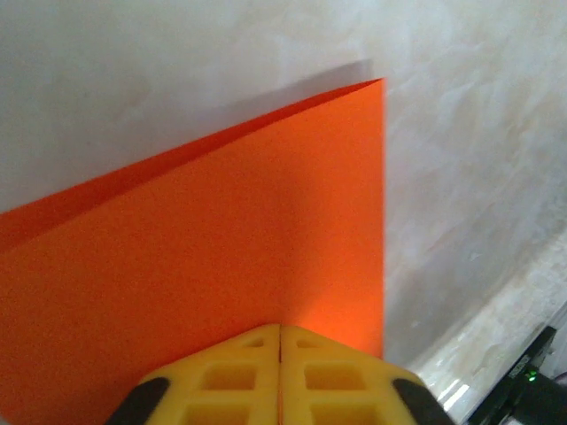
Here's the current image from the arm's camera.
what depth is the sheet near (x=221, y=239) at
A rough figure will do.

about 3 in

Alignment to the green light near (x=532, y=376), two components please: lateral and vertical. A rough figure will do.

right: 11 in; down: 10 in

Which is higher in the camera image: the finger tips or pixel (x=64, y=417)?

the finger tips

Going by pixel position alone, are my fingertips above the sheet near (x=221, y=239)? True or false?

false

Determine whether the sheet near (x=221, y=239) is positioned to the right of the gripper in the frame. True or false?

false

